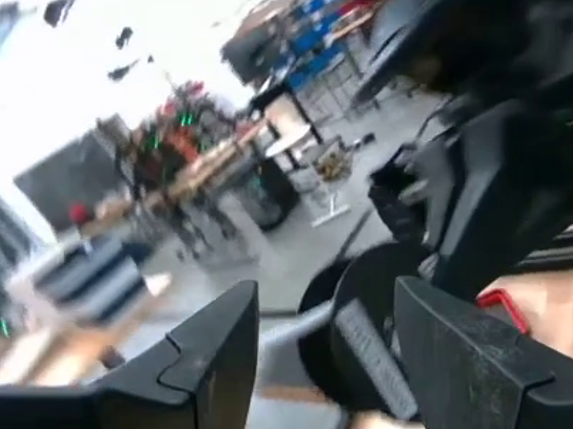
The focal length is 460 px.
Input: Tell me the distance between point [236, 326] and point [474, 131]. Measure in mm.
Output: approx 158 millimeters
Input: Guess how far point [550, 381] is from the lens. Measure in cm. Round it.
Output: 6 centimeters or so.
